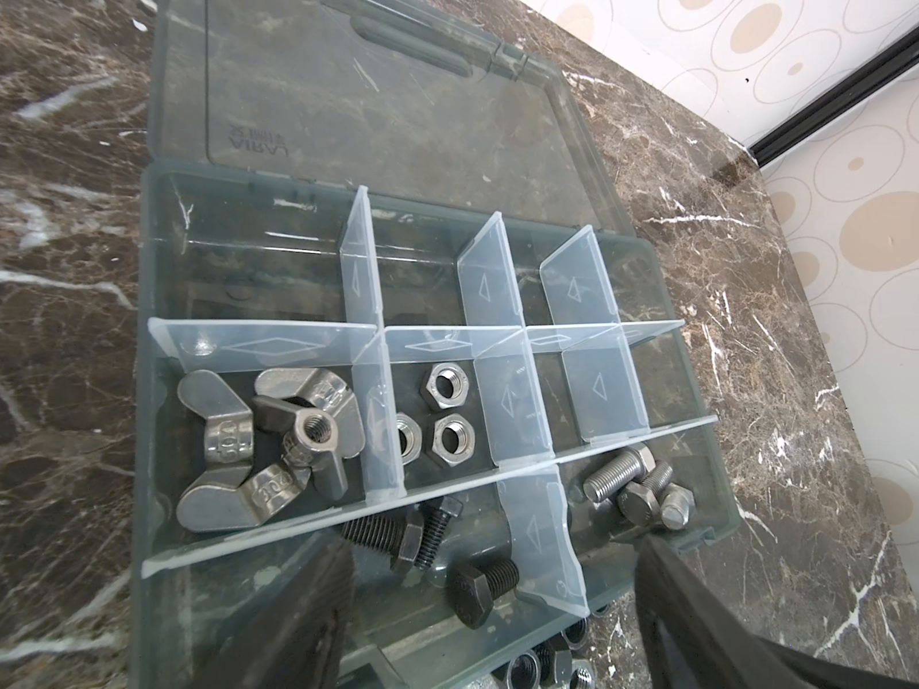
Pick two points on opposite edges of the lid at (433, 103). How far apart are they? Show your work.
True size ≈ 33.3 cm
Edges: (154, 57), (586, 129)
Size in the image = √((586 − 154)² + (129 − 57)²) = 438 px
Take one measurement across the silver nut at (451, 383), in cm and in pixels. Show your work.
True size ≈ 2.8 cm
Edges: (420, 391), (468, 380)
Size in the image = √((468 − 420)² + (391 − 380)²) = 49 px
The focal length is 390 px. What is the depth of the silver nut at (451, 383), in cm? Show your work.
Depth = focal length × true size ÷ size in the image = 390 × 2.8 ÷ 49 = 22.3 cm
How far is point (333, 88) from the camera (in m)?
0.25
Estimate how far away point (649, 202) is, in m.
0.42
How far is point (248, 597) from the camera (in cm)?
15.4
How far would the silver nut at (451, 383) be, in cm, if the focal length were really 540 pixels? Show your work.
Depth = focal length × true size ÷ size in the image = 540 × 2.8 ÷ 49 = 30.9 cm
